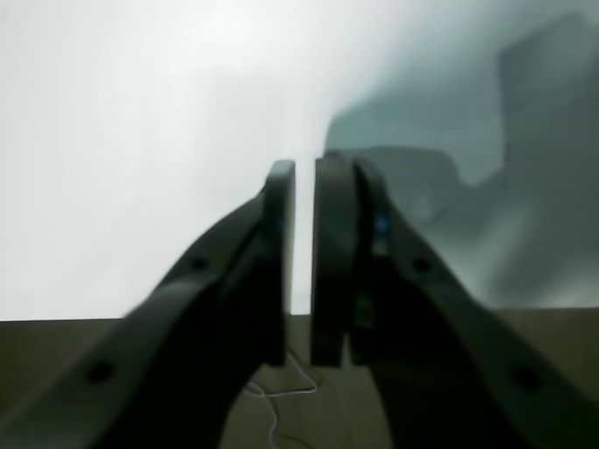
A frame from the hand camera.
- Out of point 375,80 and point 241,275, which is closer in?
= point 241,275
- How far does point 210,274 lie from the point of view of this shot (meters)? Leave out the unit.
= 0.084
- How far into the scene is point 515,399, counting from the camera (meters)? Leave out the unit.
= 0.060
- Which is further into the scene, point 187,11 or point 507,271?
= point 507,271
- What is the true 3D distance from point 515,399 to point 210,274 (meters)? Leave out the unit.
= 0.051
- distance camera point 345,32
In meters, please. Leave out the unit.
= 0.129
